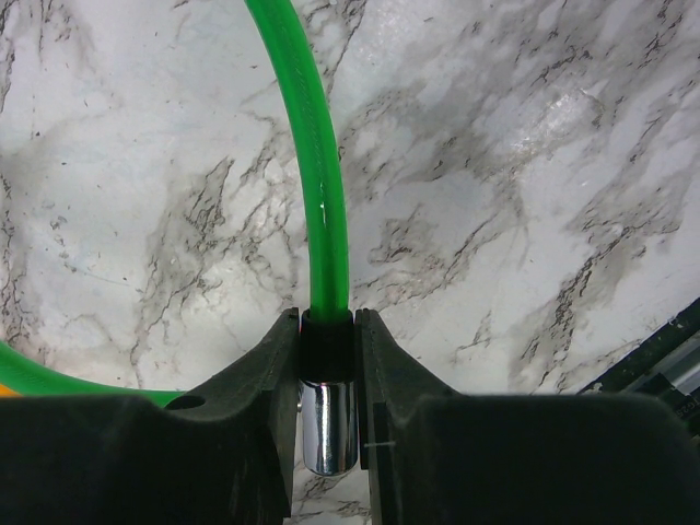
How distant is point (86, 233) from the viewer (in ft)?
0.714

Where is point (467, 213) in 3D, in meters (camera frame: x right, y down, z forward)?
(0.051, -0.023, 0.191)

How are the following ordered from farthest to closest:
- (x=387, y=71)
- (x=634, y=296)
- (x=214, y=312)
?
(x=214, y=312) > (x=634, y=296) > (x=387, y=71)

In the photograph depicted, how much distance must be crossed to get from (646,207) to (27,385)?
254 millimetres

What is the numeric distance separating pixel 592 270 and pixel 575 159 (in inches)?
2.04

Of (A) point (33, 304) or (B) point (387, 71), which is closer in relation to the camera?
(B) point (387, 71)

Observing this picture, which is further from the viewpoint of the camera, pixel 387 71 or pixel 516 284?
pixel 516 284

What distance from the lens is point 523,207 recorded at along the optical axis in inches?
7.37

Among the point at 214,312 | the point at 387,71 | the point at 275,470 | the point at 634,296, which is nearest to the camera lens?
the point at 275,470

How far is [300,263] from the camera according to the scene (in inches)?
8.25

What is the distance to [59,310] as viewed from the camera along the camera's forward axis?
0.778 ft

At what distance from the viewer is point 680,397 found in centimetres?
21.2

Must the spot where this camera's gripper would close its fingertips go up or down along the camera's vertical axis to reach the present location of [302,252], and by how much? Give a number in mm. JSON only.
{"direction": "up", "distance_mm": 26}

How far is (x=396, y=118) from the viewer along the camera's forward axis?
0.180m

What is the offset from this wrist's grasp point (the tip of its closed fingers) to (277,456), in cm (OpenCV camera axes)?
(-1.1, 2.2, -5.7)

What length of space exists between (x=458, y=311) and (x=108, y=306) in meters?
0.186

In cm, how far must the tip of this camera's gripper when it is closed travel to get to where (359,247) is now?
6.1

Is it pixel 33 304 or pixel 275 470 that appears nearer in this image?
pixel 275 470

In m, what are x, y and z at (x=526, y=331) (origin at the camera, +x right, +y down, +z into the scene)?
(0.085, 0.032, 0.208)

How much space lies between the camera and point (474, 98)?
17.4cm

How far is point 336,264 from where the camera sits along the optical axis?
118 mm

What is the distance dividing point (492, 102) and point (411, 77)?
0.035m

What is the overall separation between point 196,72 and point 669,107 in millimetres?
194

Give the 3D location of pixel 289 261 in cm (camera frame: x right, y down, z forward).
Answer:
(-3.1, -0.2, 21.0)

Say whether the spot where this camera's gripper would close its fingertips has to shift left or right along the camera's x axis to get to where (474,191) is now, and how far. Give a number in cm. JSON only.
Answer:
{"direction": "right", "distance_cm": 5.9}

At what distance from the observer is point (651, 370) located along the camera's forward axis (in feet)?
0.704

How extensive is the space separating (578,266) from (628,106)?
0.069 metres
